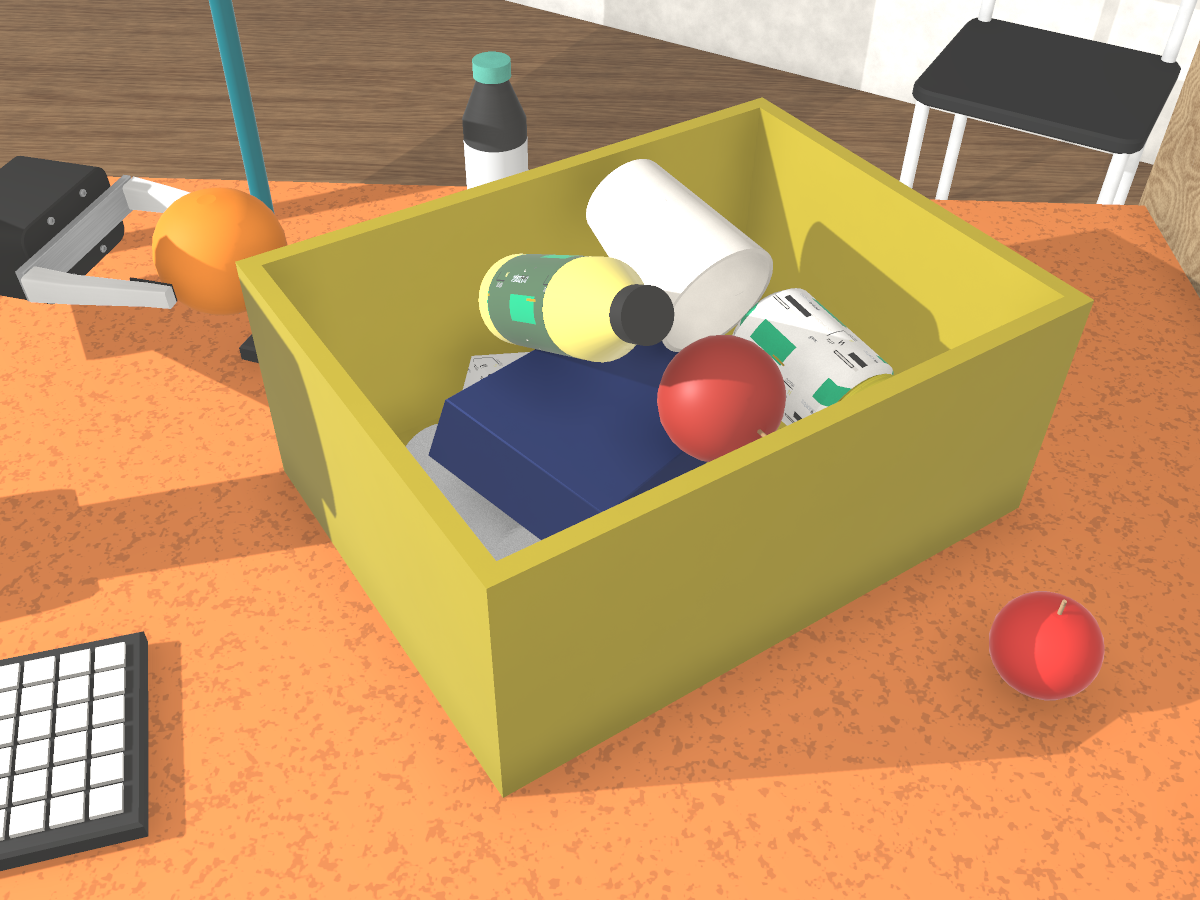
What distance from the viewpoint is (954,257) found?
29.11 inches

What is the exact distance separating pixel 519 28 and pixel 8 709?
3.25 m

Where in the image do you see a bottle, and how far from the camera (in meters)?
(573, 305), 0.605 meters

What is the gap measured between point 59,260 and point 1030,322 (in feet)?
1.93

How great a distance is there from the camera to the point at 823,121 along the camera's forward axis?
10.324 feet

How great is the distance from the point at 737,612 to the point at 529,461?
0.471ft

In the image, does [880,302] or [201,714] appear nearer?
[201,714]

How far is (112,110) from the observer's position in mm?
3138

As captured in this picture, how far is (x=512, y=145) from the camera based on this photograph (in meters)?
0.94

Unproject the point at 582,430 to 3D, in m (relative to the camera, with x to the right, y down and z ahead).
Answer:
(-0.010, -0.011, 0.665)

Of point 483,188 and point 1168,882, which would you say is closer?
point 1168,882

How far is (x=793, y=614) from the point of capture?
0.69 m

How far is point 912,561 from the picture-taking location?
0.74m

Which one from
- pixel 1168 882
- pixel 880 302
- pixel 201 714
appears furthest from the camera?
pixel 880 302

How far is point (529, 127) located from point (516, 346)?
2385 mm

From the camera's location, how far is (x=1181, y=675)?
0.69m

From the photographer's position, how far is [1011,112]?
220.8 centimetres

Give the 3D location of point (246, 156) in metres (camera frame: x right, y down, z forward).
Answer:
(-0.237, -0.197, 0.788)
